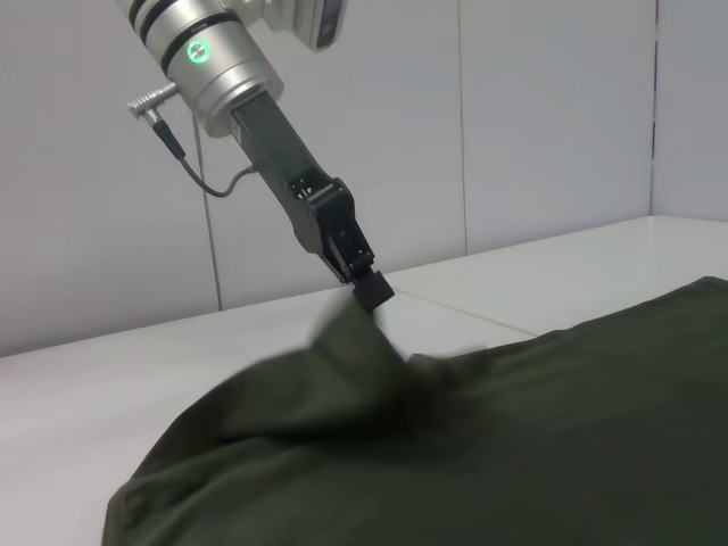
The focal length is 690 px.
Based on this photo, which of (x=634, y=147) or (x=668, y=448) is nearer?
(x=668, y=448)

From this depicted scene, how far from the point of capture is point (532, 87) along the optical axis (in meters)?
1.06

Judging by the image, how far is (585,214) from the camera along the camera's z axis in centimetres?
116.3

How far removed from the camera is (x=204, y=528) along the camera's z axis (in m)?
0.37

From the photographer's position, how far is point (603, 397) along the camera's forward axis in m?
0.51

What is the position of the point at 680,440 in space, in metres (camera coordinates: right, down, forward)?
(0.197, 0.106, 0.442)

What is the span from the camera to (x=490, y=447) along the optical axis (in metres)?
0.44

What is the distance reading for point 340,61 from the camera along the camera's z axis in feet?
2.90

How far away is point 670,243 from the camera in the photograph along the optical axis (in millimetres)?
1016

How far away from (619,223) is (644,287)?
1.389 feet

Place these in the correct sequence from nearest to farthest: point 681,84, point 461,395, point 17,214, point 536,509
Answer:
point 536,509
point 461,395
point 17,214
point 681,84

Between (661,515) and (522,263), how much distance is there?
0.62 metres

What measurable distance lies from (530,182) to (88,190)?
25.74 inches

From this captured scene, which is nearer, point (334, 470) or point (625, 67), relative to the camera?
point (334, 470)

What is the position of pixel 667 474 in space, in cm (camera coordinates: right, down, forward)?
(17.1, 11.6, 40.2)

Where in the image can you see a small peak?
(347, 342)

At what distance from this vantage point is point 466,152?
101.5 cm

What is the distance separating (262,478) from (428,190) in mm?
642
